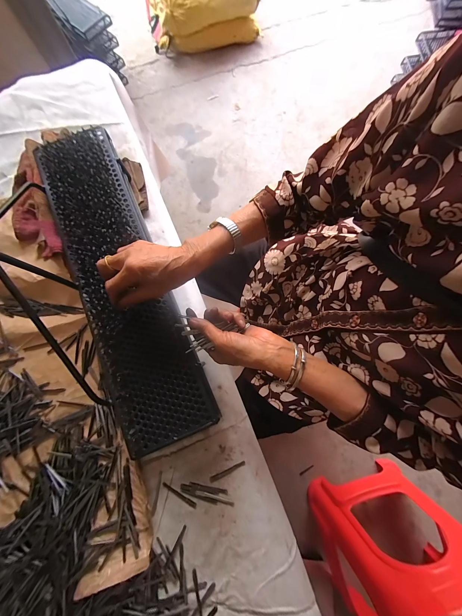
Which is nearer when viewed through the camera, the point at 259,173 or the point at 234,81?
the point at 259,173

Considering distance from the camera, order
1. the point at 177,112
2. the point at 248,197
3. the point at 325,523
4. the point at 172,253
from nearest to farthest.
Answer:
1. the point at 172,253
2. the point at 325,523
3. the point at 248,197
4. the point at 177,112

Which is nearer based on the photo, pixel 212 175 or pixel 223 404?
pixel 223 404

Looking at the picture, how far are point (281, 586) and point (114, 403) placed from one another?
1.307 ft

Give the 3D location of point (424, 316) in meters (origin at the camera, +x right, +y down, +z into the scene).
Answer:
(0.183, 0.008, 0.213)

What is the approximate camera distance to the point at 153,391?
0.368 metres

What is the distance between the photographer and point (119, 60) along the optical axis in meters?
1.279

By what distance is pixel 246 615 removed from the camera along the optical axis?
36.3 centimetres

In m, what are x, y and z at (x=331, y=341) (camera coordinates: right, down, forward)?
(0.160, 0.054, 0.359)

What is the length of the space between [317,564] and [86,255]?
1.248 m

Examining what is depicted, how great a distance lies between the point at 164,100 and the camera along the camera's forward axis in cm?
136.6

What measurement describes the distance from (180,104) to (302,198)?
153.0 centimetres

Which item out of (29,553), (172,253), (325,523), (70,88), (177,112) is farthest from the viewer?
(177,112)

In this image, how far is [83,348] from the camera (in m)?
0.442

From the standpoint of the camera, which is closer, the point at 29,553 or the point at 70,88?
the point at 29,553

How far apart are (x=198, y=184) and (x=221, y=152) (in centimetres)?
21.4

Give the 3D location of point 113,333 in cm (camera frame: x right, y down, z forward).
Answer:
(-19.0, 4.2, 36.4)

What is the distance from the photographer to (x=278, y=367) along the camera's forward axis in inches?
11.39

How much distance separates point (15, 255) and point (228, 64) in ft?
6.114

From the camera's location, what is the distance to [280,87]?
4.771 feet

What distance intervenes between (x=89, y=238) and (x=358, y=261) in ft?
1.421

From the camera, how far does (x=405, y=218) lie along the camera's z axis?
200 mm

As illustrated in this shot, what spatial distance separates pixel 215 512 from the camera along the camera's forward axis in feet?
1.285
